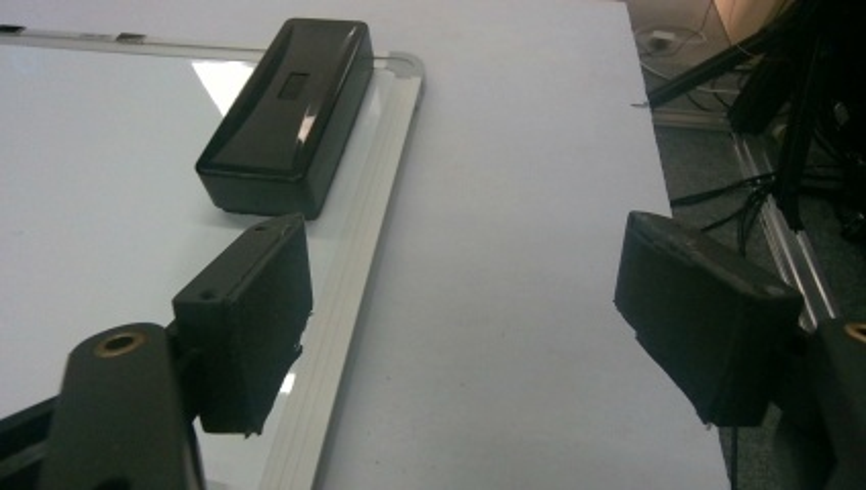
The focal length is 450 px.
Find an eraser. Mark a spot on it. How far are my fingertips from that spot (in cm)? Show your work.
Where the fingertips would meet: at (467, 270), depth ≈ 11.2 cm
Eraser: at (286, 113), depth ≈ 20.7 cm
Ahead = object depth - fingertip depth = 20.7 - 11.2 = 9.5 cm
Right of the fingertips ≈ -7.7 cm
Down from the fingertips ≈ -6.8 cm
Straight-line distance = √(ahead² + right² + down²) = √(9.5² + (-7.7)² + (-6.8)²) = 14.0 cm
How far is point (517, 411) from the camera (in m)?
0.17
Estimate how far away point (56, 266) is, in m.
0.20
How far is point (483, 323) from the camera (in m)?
0.19
